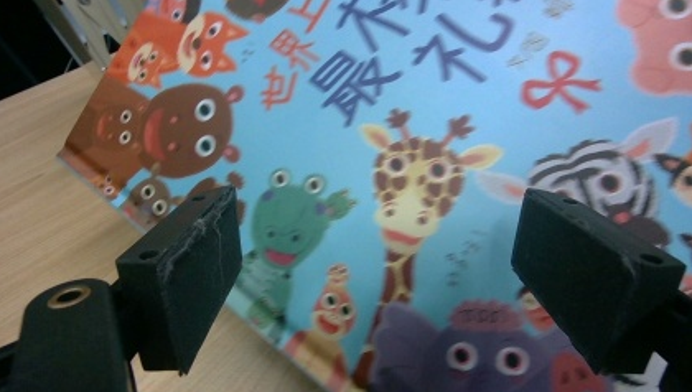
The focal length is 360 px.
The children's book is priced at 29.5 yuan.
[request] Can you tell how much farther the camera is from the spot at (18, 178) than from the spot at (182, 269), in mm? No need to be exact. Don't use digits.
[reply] Two hundred twenty-five millimetres.
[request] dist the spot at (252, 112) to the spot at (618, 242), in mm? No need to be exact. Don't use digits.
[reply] One hundred forty-seven millimetres.
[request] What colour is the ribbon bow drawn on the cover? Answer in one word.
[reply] Red
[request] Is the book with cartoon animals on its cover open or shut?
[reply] Shut
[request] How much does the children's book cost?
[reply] 29.5 yuan
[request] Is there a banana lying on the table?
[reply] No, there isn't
